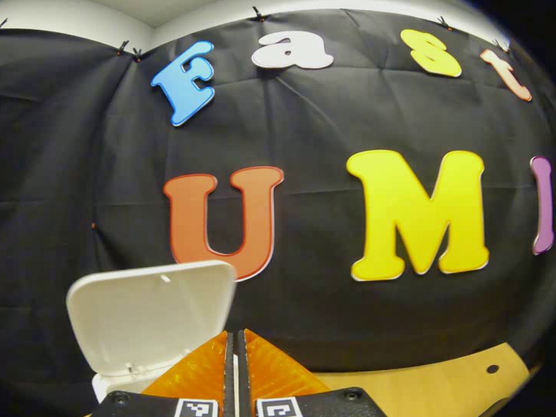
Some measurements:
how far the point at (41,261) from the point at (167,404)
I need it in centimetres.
Around 71.2 cm.
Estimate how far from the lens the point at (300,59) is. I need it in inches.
Around 22.5 in.
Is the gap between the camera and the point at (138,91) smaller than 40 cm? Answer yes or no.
No.
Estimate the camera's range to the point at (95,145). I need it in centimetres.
Around 61.3 cm.
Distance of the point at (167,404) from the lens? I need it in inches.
Around 1.9 in.
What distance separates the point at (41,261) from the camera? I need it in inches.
Around 16.4 in.
